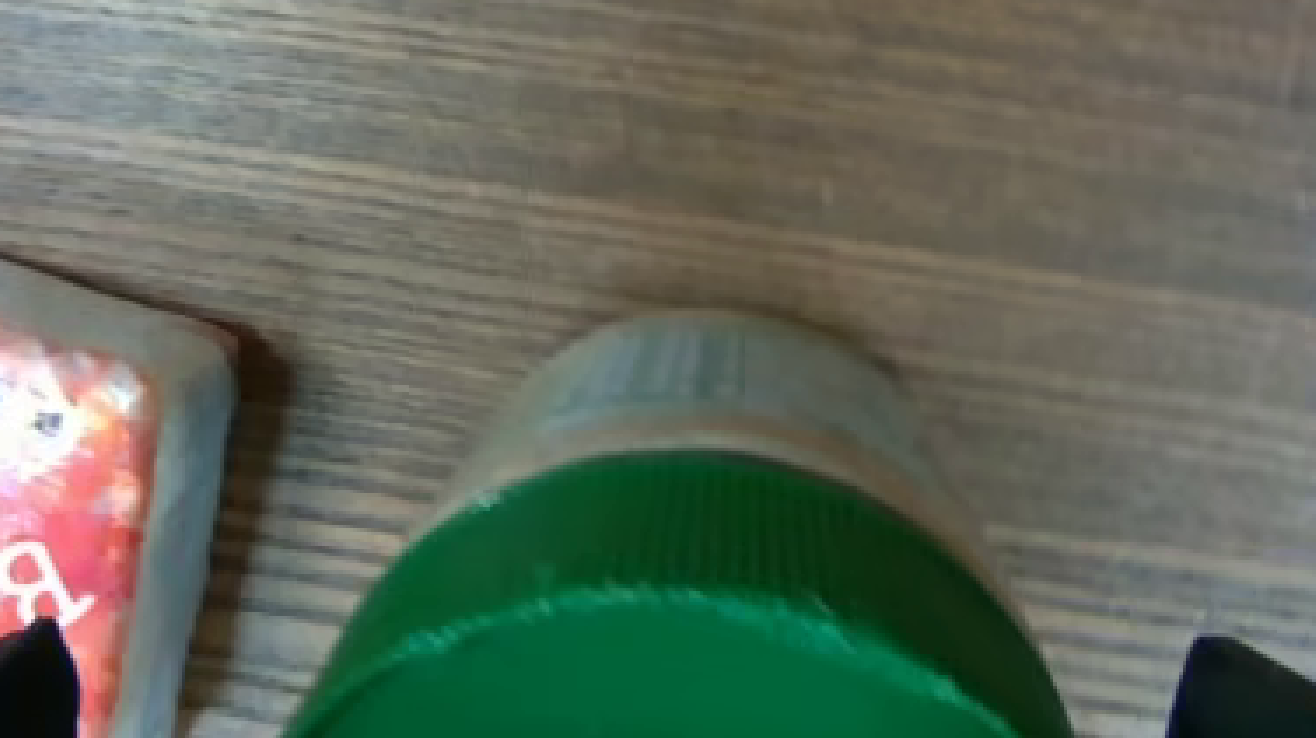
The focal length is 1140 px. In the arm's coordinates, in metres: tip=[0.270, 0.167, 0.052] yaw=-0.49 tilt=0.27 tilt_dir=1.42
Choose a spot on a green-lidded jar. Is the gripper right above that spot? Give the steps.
Green-lidded jar: pixel (684, 694)
Going straight down, the gripper lands at: (620, 689)
Error right in the image ~ 0.006 m
Error up in the image ~ 0.011 m
Image right, in the arm's axes = (cos(yaw), sin(yaw)) = (cos(-0.49), sin(-0.49)) = (0.882, -0.471)
Image up, in the arm's axes = (-sin(yaw), cos(yaw)) = (0.471, 0.882)
Move = error right * image right + error up * image up = 0.006 * (0.882, -0.471) + 0.011 * (0.471, 0.882) = (0.010, 0.007) m
New position = tip + move = (0.270, 0.167) + (0.010, 0.007) = (0.280, 0.174) m
Length of the move = sqrt(0.010**2 + 0.007**2) = 0.012 m
Lined up (within 0.02 m)? 0.012 < 0.02, so yes
